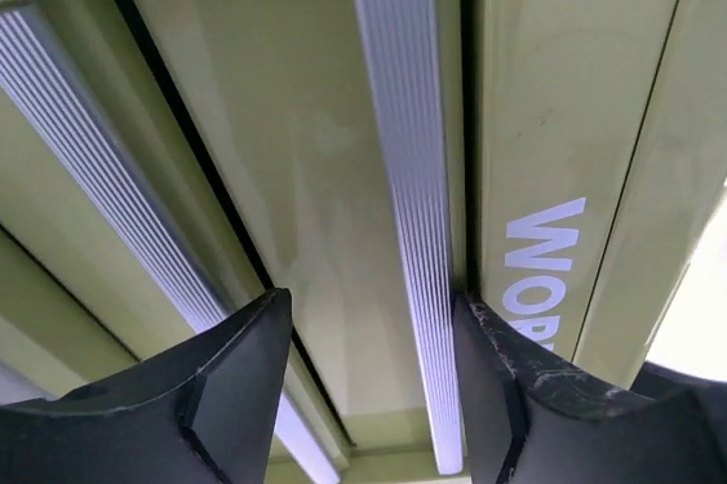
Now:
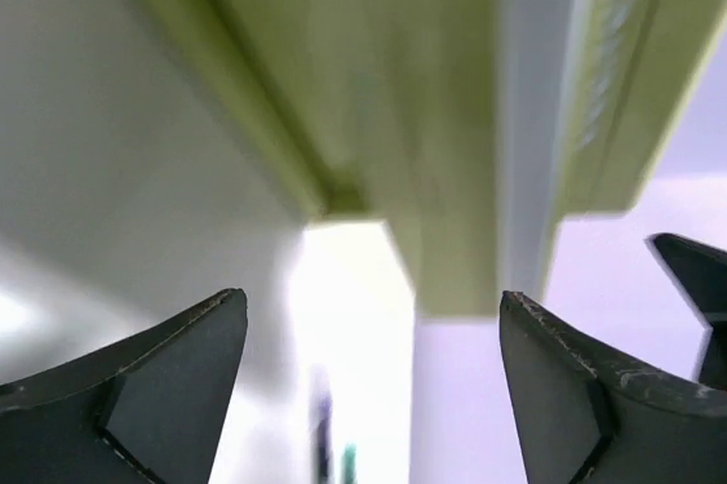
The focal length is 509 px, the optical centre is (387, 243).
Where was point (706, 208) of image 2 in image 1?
hidden
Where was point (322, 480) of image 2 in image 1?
out of view
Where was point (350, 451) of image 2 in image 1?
out of view
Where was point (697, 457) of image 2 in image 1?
on the gripper
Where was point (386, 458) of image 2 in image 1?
out of view
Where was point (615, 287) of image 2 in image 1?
out of view
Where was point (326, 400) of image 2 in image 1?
out of view
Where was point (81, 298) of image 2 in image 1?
out of view
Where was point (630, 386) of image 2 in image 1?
on the gripper
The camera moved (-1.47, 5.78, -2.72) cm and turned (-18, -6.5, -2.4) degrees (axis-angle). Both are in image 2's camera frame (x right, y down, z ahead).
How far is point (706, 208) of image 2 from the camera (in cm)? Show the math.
Same point in image 1: hidden, so can't triangulate
Estimated depth ~ 78.1 cm
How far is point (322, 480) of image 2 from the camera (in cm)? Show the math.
Same point in image 1: out of view, so can't triangulate
Estimated depth ~ 33.9 cm
